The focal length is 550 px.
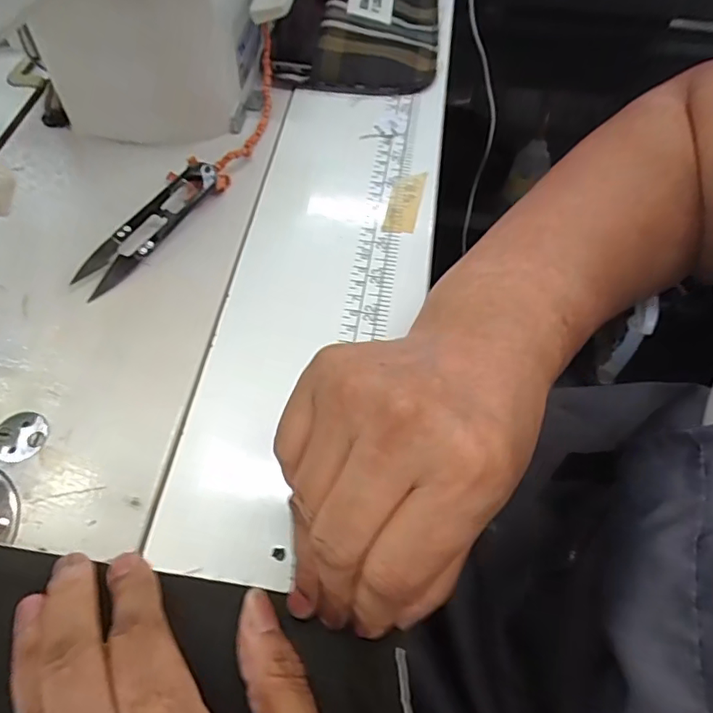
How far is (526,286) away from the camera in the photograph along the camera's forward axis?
0.231 metres

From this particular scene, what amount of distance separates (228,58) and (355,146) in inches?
3.76

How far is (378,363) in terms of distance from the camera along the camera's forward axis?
0.618 ft

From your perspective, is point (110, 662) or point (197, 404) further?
point (197, 404)

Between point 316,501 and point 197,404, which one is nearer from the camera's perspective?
point 316,501

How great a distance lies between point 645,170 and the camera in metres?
0.278

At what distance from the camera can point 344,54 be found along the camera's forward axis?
389 mm

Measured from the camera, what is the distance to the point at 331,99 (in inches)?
15.09

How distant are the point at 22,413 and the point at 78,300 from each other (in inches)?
2.58

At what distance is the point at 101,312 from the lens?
28.0 cm

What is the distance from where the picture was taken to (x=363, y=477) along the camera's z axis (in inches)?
6.77

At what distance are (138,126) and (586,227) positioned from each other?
0.276 meters

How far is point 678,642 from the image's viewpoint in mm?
196

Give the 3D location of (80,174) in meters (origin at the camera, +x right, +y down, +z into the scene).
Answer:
(-0.177, -0.117, 0.342)

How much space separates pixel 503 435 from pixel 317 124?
27.3 centimetres

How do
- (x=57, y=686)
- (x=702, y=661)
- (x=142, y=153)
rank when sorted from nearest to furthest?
(x=57, y=686) < (x=702, y=661) < (x=142, y=153)

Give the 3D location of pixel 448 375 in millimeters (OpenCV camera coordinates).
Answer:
(31, 6, 191)

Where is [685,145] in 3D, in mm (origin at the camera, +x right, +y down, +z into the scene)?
(164, -106, 281)

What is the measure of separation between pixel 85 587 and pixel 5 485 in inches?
2.88

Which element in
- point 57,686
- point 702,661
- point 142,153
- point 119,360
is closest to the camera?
point 57,686

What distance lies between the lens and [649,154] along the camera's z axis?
28.2 cm

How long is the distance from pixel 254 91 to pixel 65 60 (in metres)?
0.125

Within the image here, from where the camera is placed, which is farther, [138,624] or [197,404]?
[197,404]
